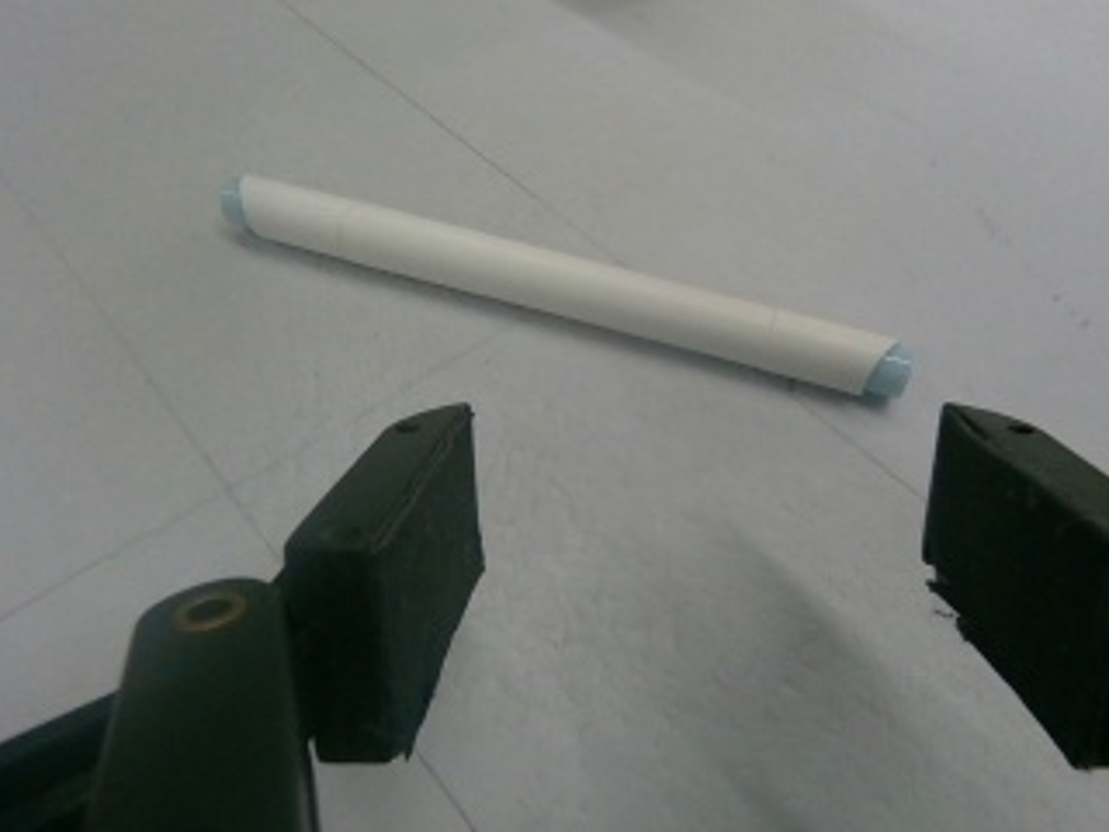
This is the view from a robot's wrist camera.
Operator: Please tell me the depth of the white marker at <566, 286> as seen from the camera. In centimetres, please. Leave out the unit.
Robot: 15
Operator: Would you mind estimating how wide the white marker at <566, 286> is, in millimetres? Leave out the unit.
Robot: 12
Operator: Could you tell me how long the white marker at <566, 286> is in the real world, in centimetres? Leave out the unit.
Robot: 15
